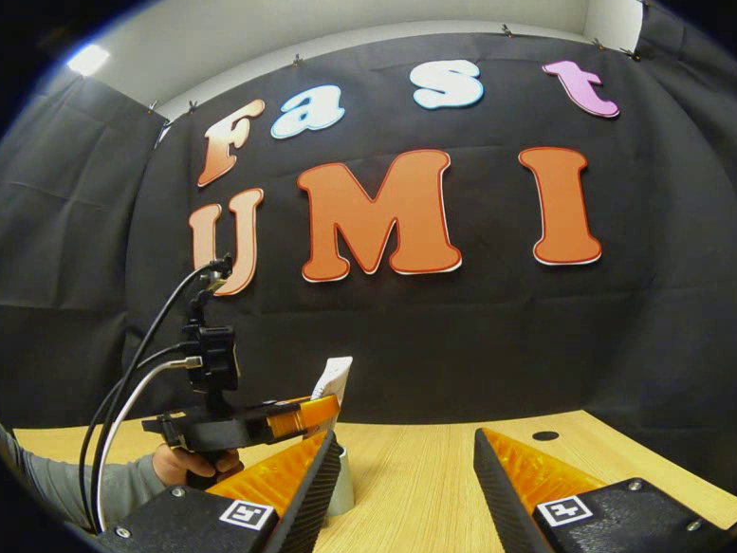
Measure the straight-line distance from point x=469, y=434 to the wooden table located at x=417, y=542.
Answer: 36.3 cm
I need the depth offset of the wooden table located at x=417, y=542 relative to point x=582, y=505, please.
Answer: 17.1 cm
Find the distance between point x=643, y=237 and the camera.
Answer: 51.5 cm
how much deeper in the frame is point x=229, y=226 than point x=469, y=434
Answer: 31.8 cm
